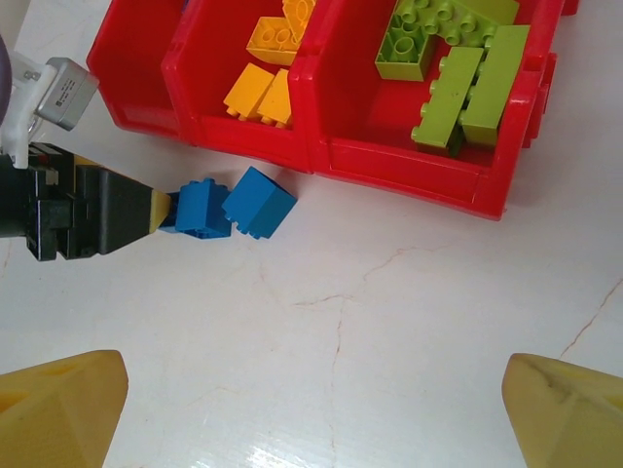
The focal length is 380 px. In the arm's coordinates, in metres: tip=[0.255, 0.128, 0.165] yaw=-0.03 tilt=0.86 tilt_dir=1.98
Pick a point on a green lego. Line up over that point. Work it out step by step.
Green lego: at (488, 97)
Spot straight below the gripper: (428, 358)
Offset right in the picture ≈ 0.051 m
Offset up in the picture ≈ 0.138 m
Picture right, in the arm's axes = (cos(yaw), sin(yaw)) = (cos(-0.03), sin(-0.03)) = (1.000, -0.030)
Picture up, in the arm's axes = (-sin(yaw), cos(yaw)) = (0.030, 1.000)
Move = offset right × picture right + offset up × picture up = 0.051 × (1.000, -0.030) + 0.138 × (0.030, 1.000) = (0.055, 0.136) m
Target = tip + move = (0.255, 0.128) + (0.055, 0.136) = (0.310, 0.264) m
Distance to move = √(0.055² + 0.136²) = 0.147 m
Already lined up (within 0.02 m)? 0.147 ≥ 0.02, so no
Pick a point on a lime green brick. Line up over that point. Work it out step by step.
Lime green brick: at (463, 21)
Spot straight below the gripper: (428, 358)
Offset right in the picture ≈ 0.044 m
Offset up in the picture ≈ 0.186 m
Picture right, in the arm's axes = (cos(yaw), sin(yaw)) = (cos(-0.03), sin(-0.03)) = (1.000, -0.030)
Picture up, in the arm's axes = (-sin(yaw), cos(yaw)) = (0.030, 1.000)
Move = offset right × picture right + offset up × picture up = 0.044 × (1.000, -0.030) + 0.186 × (0.030, 1.000) = (0.050, 0.185) m
Target = tip + move = (0.255, 0.128) + (0.050, 0.185) = (0.305, 0.313) m
Distance to move = √(0.050² + 0.185²) = 0.192 m
Already lined up (within 0.02 m)? 0.192 ≥ 0.02, so no
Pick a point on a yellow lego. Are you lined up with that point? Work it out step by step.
Yellow lego: at (247, 93)
Spot straight below the gripper: (428, 358)
Offset right in the picture ≈ -0.115 m
Offset up in the picture ≈ 0.196 m
Picture right, in the arm's axes = (cos(yaw), sin(yaw)) = (cos(-0.03), sin(-0.03)) = (1.000, -0.030)
Picture up, in the arm's axes = (-sin(yaw), cos(yaw)) = (0.030, 1.000)
Move = offset right × picture right + offset up × picture up = -0.115 × (1.000, -0.030) + 0.196 × (0.030, 1.000) = (-0.109, 0.199) m
Target = tip + move = (0.255, 0.128) + (-0.109, 0.199) = (0.146, 0.327) m
Distance to move = √((-0.109)² + 0.199²) = 0.227 m
Lined up (within 0.02 m)? 0.227 ≥ 0.02, so no
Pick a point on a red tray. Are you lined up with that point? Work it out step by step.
Red tray: at (167, 63)
Spot straight below the gripper: (428, 358)
Offset right in the picture ≈ -0.154 m
Offset up in the picture ≈ 0.203 m
Picture right, in the arm's axes = (cos(yaw), sin(yaw)) = (cos(-0.03), sin(-0.03)) = (1.000, -0.030)
Picture up, in the arm's axes = (-sin(yaw), cos(yaw)) = (0.030, 1.000)
Move = offset right × picture right + offset up × picture up = -0.154 × (1.000, -0.030) + 0.203 × (0.030, 1.000) = (-0.148, 0.208) m
Target = tip + move = (0.255, 0.128) + (-0.148, 0.208) = (0.107, 0.336) m
Distance to move = √((-0.148)² + 0.208²) = 0.255 m
Lined up (within 0.02 m)? 0.255 ≥ 0.02, so no
